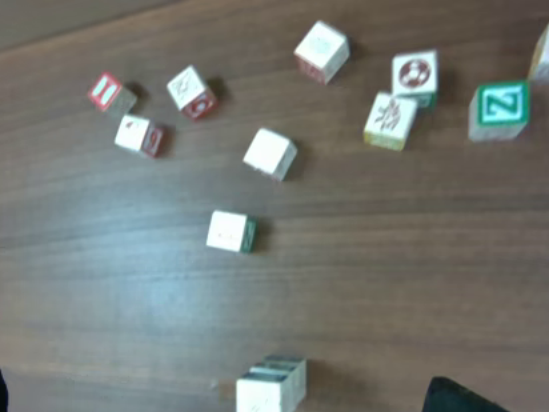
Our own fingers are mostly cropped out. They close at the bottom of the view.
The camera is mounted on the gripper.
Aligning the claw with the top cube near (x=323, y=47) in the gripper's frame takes 8.5 cm right and 6.7 cm up.
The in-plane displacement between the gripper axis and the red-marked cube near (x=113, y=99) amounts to 10.0 cm left and 2.0 cm up.
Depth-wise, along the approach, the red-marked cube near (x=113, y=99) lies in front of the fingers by 36.5 cm.
